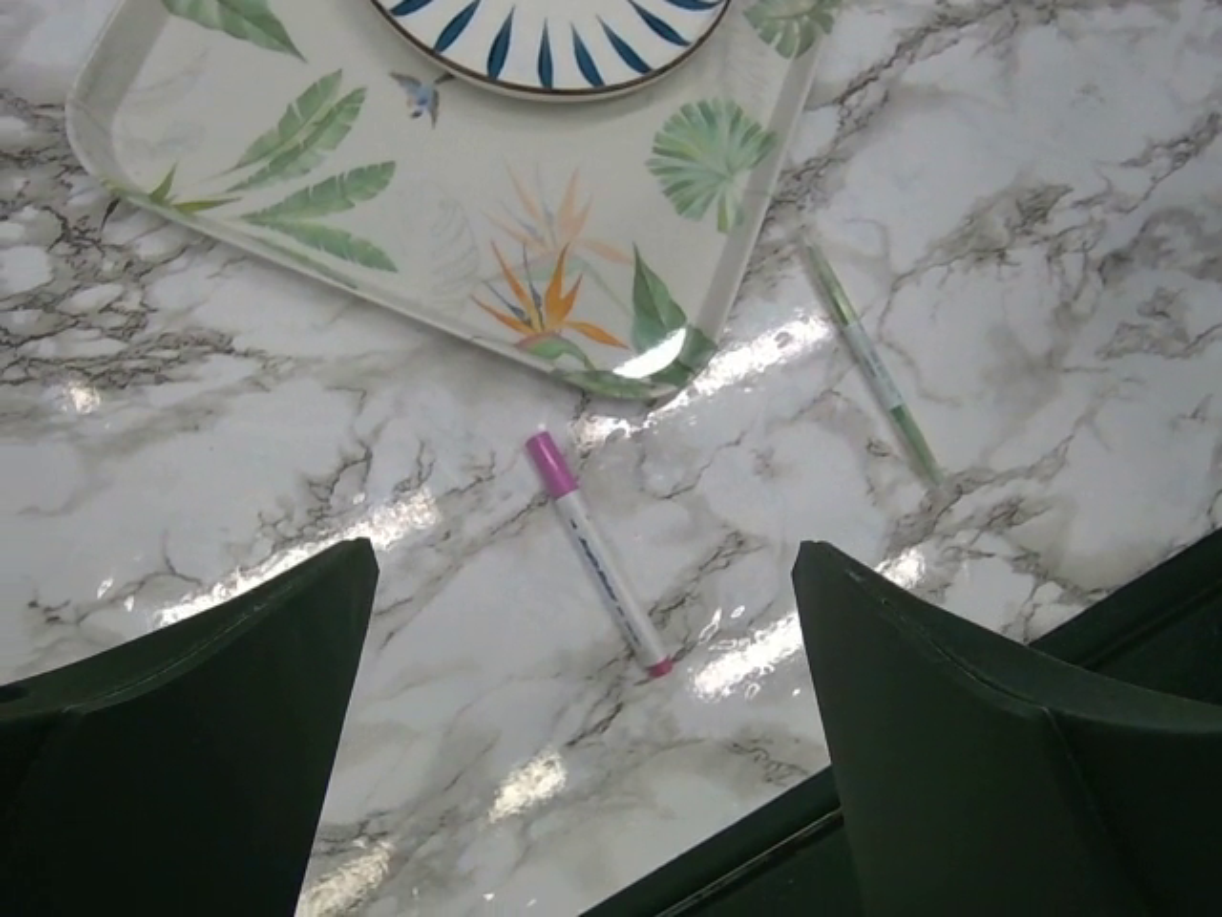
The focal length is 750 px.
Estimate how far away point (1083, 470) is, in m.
0.398
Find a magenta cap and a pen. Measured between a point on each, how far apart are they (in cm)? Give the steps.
Magenta cap: at (541, 447), depth ≈ 34.3 cm
Pen: at (634, 621), depth ≈ 33.5 cm
Difference across the image ≈ 8.9 cm
Depth difference = 34.3 − 33.5 = 0.8 cm
Distance = √(difference across the image² + depth difference²) = √(8.9² + 0.8²) = 8.9 cm
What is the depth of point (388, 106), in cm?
35.6
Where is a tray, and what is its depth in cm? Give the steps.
Position in the image: (575, 239)
Opposite edges: (128, 199), (768, 199)
Size in pixels = 768 − 128 = 640 px
True size ≈ 29.2 cm
Depth = focal length × true size / size in pixels = 750 × 29.2 / 640 = 34.2 cm
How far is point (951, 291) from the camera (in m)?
0.401
